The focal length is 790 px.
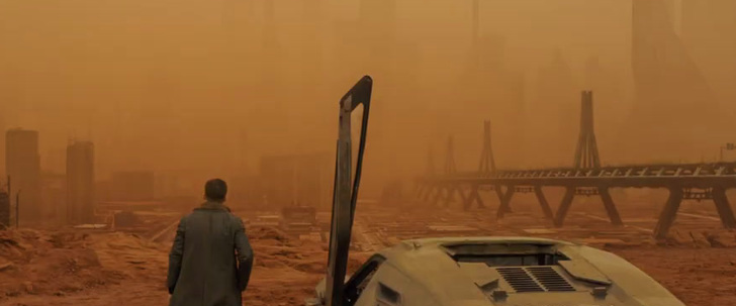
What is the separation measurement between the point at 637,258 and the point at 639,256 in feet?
2.16

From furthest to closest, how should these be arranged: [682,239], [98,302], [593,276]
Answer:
1. [682,239]
2. [98,302]
3. [593,276]

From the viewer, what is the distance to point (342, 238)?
5.20 metres

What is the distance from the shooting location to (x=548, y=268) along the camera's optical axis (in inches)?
184

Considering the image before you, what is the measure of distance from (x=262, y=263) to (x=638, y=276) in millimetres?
13985

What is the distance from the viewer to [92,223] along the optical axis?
2220 inches

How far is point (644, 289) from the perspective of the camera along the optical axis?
453cm

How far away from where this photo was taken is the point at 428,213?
71131mm

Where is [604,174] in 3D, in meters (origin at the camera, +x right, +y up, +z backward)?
(11.86, -1.21, -43.30)

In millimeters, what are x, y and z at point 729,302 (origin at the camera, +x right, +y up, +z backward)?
(5558, -2392, -13370)

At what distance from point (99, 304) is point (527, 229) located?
32436mm

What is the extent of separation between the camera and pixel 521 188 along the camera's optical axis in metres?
53.6

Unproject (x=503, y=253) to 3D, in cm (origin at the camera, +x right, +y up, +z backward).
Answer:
(82, -64, -506)

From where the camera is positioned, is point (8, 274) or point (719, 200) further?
point (719, 200)

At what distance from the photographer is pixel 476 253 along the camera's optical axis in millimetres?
5073

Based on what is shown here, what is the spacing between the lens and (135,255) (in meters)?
17.4

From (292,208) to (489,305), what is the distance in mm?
58844

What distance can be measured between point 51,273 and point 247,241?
882cm

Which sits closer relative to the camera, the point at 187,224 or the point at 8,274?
the point at 187,224

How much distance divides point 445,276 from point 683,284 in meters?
12.8

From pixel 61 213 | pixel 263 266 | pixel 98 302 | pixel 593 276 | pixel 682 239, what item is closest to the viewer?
pixel 593 276

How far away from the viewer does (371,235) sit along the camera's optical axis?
1552 inches

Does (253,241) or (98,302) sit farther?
(253,241)
